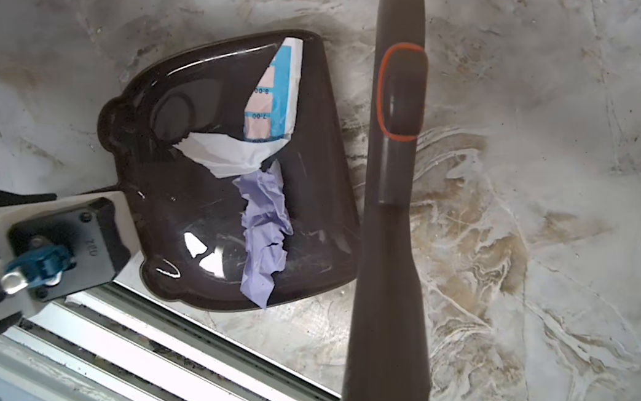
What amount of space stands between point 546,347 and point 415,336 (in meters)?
0.27

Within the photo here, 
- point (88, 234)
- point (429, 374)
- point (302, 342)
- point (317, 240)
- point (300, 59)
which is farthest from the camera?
point (302, 342)

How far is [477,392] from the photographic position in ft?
1.05

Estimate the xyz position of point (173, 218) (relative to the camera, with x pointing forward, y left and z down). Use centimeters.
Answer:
(29.0, 9.3, 1.1)

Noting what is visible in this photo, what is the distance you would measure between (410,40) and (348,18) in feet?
0.60

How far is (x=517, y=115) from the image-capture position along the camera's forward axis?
298 millimetres

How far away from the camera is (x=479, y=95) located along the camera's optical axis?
11.85 inches

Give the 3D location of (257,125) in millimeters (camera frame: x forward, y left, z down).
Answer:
(279, 38, -46)

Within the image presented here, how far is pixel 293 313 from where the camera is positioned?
13.15 inches

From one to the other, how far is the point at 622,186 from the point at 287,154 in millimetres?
257

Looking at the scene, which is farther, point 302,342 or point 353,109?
point 302,342

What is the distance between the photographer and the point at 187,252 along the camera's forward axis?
0.29 meters

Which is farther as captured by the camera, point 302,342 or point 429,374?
point 302,342

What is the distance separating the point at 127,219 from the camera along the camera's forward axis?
209 mm

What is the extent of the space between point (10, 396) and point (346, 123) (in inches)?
12.97

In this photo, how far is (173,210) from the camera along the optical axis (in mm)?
289

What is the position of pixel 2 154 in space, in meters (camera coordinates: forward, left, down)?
(0.353, 0.235, -0.033)

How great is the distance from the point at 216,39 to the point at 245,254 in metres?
0.15

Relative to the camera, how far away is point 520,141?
0.982ft

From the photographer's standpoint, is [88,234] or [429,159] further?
[429,159]

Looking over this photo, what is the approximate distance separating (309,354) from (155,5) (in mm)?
274

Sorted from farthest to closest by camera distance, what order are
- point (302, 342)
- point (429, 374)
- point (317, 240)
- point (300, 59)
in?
point (302, 342) → point (317, 240) → point (300, 59) → point (429, 374)

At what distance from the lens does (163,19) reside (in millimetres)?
328
